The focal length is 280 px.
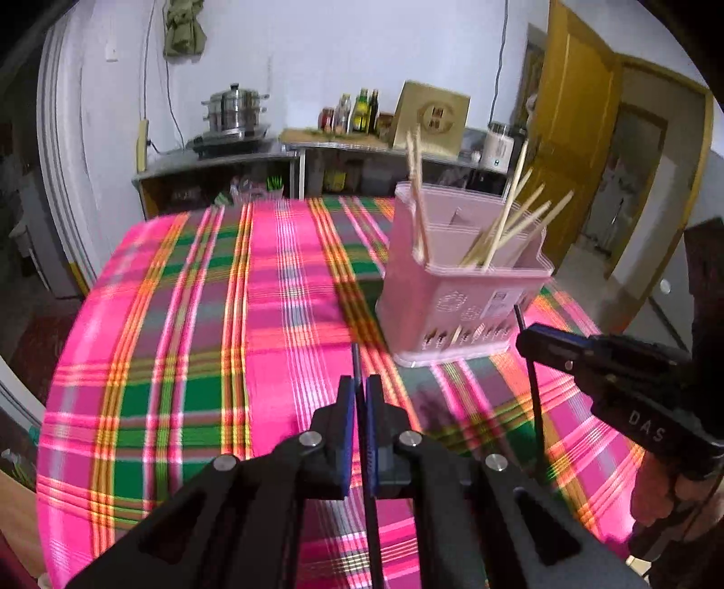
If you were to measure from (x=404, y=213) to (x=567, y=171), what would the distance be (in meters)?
1.77

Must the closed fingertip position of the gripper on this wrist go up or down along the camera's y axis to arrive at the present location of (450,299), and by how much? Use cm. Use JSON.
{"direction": "up", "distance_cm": 4.4}

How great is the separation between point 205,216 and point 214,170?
2.704ft

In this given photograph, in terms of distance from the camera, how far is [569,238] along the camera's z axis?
1.61 metres

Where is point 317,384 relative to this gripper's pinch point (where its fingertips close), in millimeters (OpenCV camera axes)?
(-35, 30, 106)

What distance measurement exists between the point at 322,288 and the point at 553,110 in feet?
5.29

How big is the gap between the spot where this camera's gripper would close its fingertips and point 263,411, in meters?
0.12

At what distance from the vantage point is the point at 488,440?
8.21 inches

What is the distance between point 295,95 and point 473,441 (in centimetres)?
156.9

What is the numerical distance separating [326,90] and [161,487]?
1.59 metres

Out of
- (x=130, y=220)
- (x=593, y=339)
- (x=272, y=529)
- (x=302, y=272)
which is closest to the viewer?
(x=272, y=529)

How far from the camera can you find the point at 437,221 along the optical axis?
0.26 meters

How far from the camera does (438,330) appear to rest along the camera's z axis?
24.0 centimetres

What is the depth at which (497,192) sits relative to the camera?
127.9cm

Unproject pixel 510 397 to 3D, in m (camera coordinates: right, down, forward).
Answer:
(0.154, 0.087, 0.242)

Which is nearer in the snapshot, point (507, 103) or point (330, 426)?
point (330, 426)

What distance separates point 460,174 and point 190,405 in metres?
1.62

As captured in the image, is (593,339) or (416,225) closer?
(593,339)

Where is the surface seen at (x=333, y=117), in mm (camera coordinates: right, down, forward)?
(-127, -1012, 1194)

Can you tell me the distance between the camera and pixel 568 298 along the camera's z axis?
0.38 m

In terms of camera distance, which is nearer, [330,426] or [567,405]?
[330,426]

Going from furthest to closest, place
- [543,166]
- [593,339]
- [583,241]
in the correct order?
[583,241] > [543,166] > [593,339]

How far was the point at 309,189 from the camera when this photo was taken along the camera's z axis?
4.427 ft

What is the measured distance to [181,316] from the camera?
27.1cm

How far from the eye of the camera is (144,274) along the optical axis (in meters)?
0.31

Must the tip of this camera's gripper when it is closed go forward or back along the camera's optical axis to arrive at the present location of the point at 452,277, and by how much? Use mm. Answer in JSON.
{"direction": "forward", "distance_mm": 66}

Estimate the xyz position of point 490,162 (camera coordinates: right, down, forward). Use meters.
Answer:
(0.631, -0.707, 1.083)
